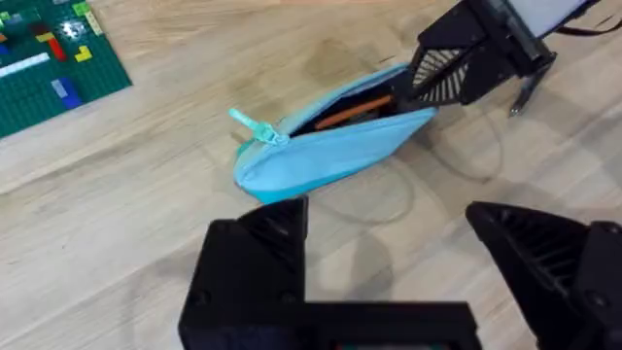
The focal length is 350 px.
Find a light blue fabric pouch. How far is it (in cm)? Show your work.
Pixel: (290, 161)
Endpoints: (237, 160), (432, 107)
Apparent size = √((432 − 237)² + (160 − 107)²) = 202 px
Physical size ≈ 21.2 cm
Distance = focal length × physical size / apparent size = 350 × 21.2 / 202 = 36.7 cm
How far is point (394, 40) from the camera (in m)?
0.501
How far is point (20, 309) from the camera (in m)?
0.339
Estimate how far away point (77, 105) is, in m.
0.391
